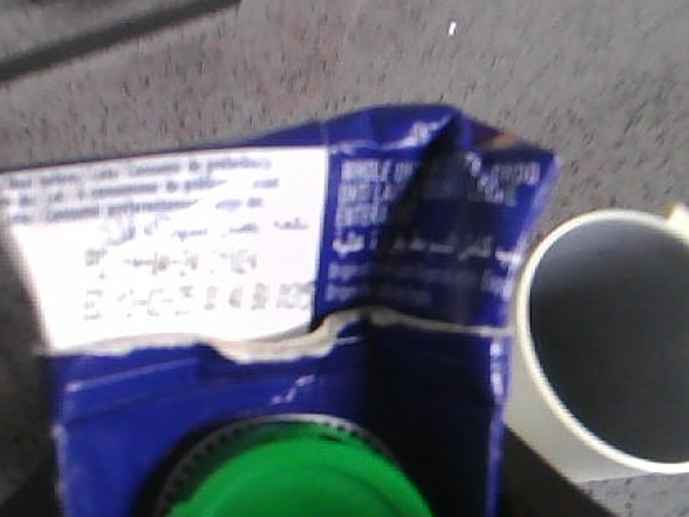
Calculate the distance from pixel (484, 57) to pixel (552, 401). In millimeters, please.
Approx. 216 millimeters
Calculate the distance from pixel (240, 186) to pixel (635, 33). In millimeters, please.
Approx. 408 millimeters
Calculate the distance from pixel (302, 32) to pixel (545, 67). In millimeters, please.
Approx. 125 millimeters
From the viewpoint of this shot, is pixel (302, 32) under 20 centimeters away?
No
